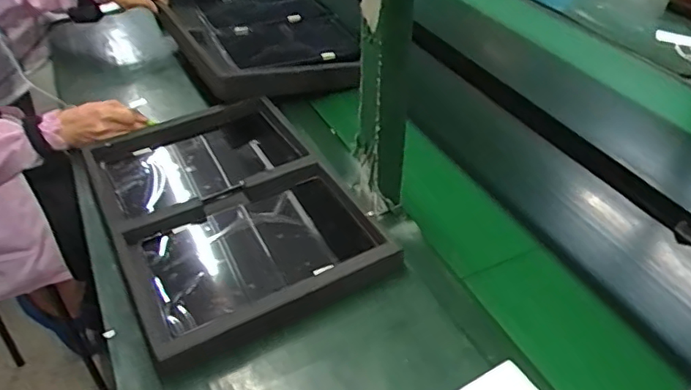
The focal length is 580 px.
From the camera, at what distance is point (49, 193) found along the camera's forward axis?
3.027ft

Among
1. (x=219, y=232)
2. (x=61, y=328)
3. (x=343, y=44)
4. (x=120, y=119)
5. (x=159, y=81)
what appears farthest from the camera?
(x=61, y=328)

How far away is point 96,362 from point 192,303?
751mm

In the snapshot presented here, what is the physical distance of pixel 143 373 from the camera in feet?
1.82

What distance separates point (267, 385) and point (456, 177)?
34.9cm

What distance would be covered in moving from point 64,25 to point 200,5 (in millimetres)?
223

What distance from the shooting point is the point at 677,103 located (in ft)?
3.31

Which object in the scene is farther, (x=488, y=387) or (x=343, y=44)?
(x=343, y=44)

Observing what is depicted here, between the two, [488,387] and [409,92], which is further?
[409,92]

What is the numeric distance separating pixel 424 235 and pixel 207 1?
1.909ft

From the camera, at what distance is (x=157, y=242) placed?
66.5 centimetres

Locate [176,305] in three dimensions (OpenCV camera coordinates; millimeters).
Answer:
(-175, 114, 596)

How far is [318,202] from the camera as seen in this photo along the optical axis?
749 mm

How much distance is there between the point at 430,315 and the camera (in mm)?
635

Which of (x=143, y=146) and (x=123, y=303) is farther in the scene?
(x=143, y=146)

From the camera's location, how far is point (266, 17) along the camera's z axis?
1.02 metres

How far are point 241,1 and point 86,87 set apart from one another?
0.32 meters

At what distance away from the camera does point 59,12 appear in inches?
36.55

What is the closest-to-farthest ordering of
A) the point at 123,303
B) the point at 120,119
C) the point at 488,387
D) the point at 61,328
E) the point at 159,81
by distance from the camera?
the point at 488,387
the point at 123,303
the point at 120,119
the point at 159,81
the point at 61,328

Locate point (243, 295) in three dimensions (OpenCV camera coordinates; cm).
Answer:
(-10.9, 10.7, 61.5)

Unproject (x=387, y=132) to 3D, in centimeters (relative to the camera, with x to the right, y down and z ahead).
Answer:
(5.1, -7.5, 69.2)

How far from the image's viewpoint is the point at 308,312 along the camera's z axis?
0.61 m

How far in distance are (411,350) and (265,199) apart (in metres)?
0.28
